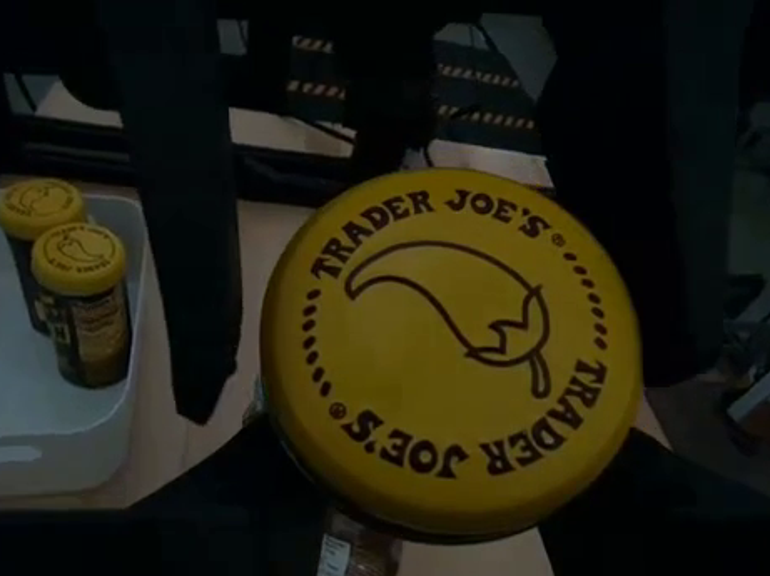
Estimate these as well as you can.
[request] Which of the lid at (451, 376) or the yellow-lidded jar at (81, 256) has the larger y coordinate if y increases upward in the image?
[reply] The yellow-lidded jar.
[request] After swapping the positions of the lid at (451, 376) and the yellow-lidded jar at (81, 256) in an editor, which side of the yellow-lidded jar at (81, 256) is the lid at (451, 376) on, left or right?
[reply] Left.
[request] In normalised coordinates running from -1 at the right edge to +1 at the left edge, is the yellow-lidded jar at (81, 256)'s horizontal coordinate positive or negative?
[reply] Positive.
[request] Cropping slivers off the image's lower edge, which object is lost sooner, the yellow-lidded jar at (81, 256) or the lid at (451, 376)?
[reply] The lid.
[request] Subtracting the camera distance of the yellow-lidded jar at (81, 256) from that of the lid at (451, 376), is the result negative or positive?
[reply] Negative.
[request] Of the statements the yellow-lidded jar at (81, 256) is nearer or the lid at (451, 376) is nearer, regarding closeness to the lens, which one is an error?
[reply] The yellow-lidded jar is nearer.
